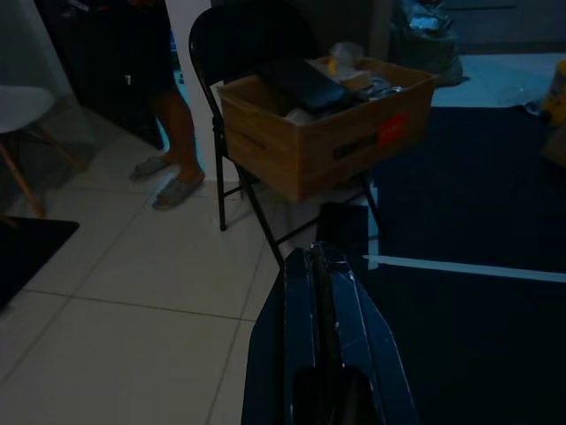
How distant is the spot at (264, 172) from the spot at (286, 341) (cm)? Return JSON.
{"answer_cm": 77.1}
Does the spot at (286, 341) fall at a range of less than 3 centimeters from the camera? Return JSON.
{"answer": false}
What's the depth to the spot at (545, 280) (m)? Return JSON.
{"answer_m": 1.056}
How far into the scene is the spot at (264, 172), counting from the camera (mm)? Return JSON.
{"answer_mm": 830}
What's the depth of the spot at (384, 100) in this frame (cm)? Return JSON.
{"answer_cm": 78.6}
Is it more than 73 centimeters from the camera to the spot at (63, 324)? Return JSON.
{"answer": true}
